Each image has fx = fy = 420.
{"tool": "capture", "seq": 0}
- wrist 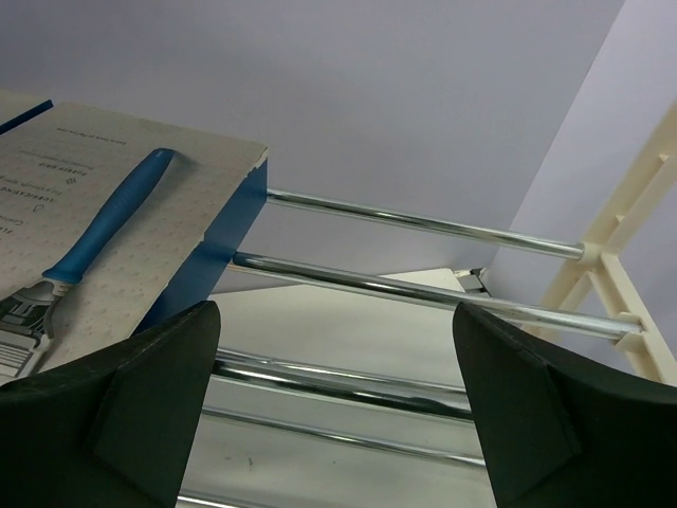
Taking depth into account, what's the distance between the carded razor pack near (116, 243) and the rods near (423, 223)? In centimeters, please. approx. 15.4cm
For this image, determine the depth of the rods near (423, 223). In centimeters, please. approx. 23.3cm
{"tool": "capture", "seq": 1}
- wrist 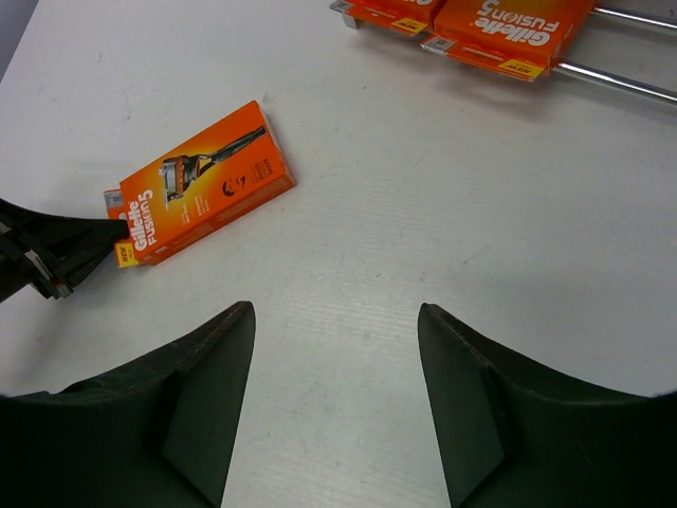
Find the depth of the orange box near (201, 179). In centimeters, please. approx. 40.9cm
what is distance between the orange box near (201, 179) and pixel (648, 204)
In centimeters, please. approx. 37.9cm
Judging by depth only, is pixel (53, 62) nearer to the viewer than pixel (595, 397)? no
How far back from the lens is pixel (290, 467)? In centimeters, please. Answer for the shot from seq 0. approx. 30.4cm
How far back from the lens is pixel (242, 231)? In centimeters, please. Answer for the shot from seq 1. approx. 40.6cm
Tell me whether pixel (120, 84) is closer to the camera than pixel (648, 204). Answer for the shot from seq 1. no
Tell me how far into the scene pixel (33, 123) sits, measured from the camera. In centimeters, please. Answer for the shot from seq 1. approx. 57.1cm
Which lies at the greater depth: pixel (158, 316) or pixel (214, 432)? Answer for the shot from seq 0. pixel (214, 432)
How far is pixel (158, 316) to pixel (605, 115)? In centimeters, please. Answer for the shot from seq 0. approx. 39.5cm
